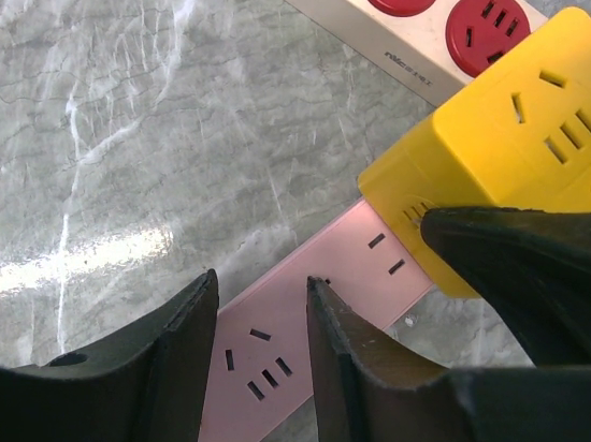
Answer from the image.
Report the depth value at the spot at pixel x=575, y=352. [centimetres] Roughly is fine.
10 cm
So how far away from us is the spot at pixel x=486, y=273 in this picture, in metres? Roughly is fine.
0.11 m
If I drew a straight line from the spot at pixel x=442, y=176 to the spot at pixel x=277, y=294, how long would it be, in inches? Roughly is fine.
3 in
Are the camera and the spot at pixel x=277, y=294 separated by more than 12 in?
no
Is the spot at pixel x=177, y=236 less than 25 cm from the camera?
yes
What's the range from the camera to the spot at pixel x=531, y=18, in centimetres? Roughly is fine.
18 cm
